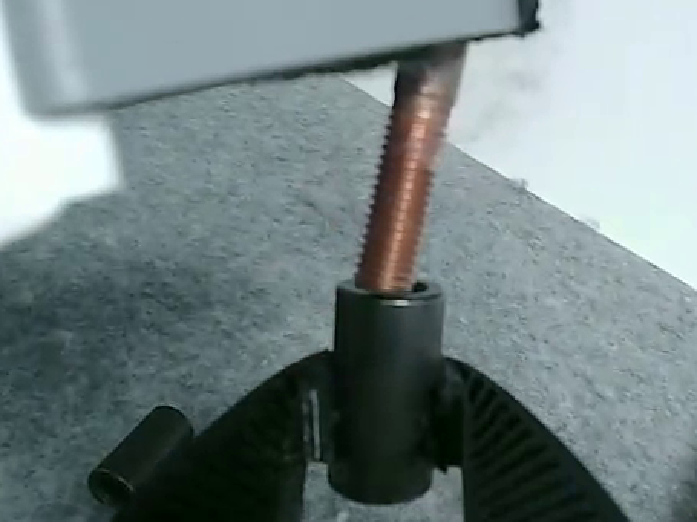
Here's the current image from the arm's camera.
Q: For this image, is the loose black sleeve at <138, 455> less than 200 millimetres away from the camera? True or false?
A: false
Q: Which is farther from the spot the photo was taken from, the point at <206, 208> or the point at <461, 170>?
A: point at <461, 170>
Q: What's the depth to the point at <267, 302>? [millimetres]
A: 341
